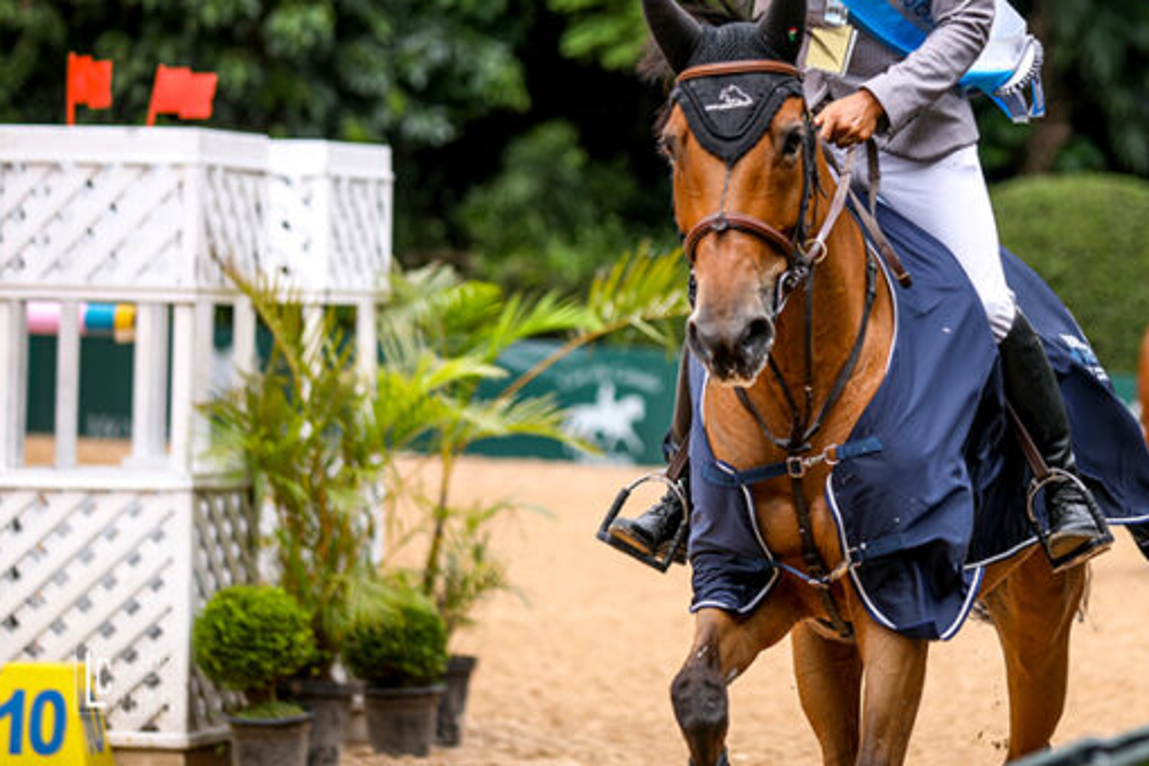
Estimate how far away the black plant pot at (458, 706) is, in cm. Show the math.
Opposite edges: (462, 653), (444, 747)
Physical size ≈ 39.5 cm
Size in the image = sqrt((462 - 444)^2 + (747 - 653)^2) = 96 px
Focal length ≈ 4360 px
Depth = focal length * physical size / size in the image = 4360 * 39.5 / 96 = 1794.0 cm
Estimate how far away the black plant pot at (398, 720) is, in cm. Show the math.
Opposite edges: (363, 699), (440, 699)
Physical size ≈ 30.0 cm
Size in the image = 440 - 363 = 77 px
Depth = focal length * physical size / size in the image = 4360 * 30.0 / 77 = 1698.7 cm
